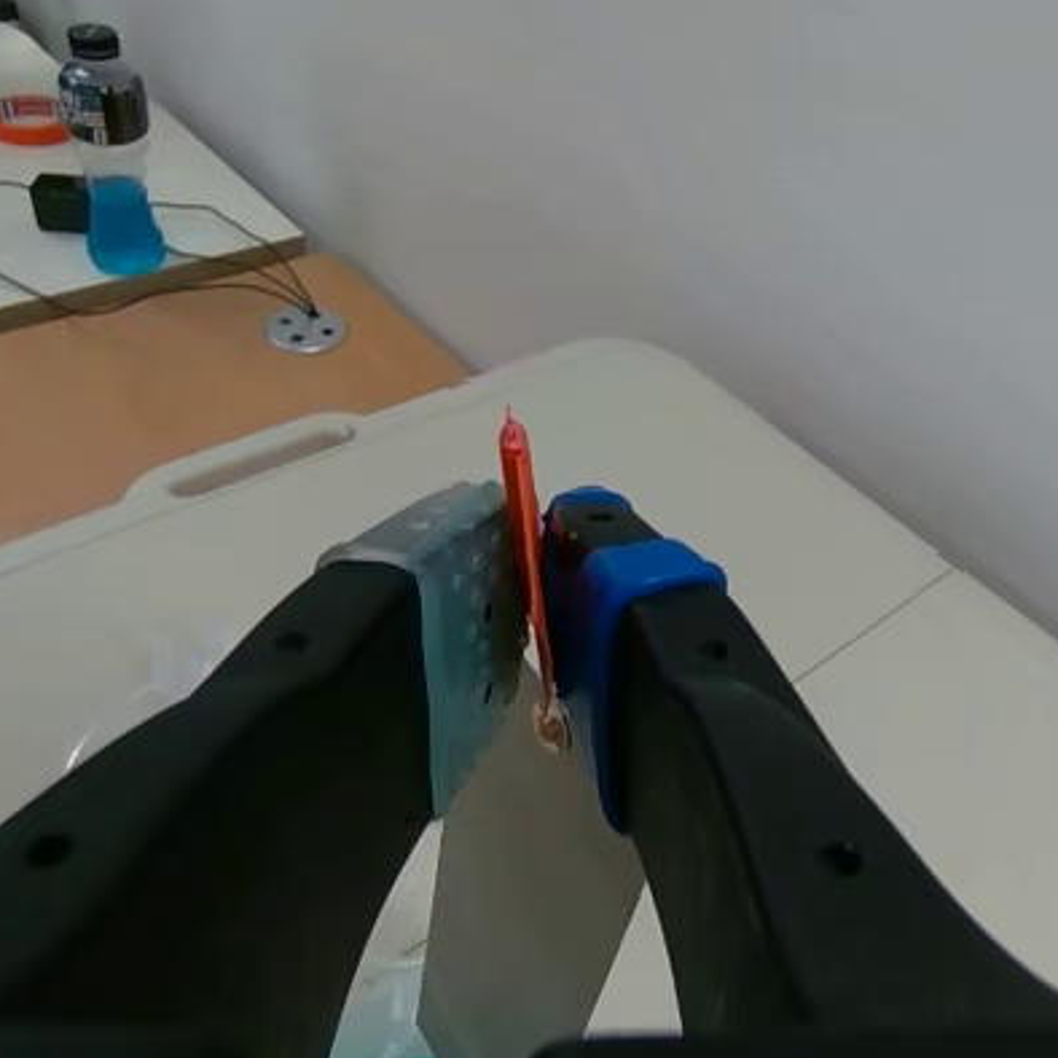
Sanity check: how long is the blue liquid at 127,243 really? 9.1cm
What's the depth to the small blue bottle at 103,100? 90.1cm
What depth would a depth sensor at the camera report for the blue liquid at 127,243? 100.9cm
